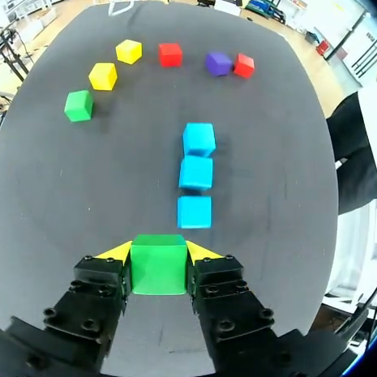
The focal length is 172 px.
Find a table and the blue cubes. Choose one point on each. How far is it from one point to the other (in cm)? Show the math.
Table: pixel (79, 196), depth ≈ 18.7 cm
Blue cubes: pixel (196, 173), depth ≈ 17.0 cm
Offset in the image plane ≈ 13.6 cm
Depth offset = 18.7 - 17.0 = 1.7 cm
Distance = sqrt(offset in the image plane^2 + depth offset^2) = sqrt(13.6^2 + 1.7^2) = 13.7 cm
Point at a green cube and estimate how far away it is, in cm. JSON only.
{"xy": [158, 269], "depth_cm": 7.7}
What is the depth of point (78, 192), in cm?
18.8
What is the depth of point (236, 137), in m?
0.21
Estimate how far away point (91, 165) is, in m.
0.19
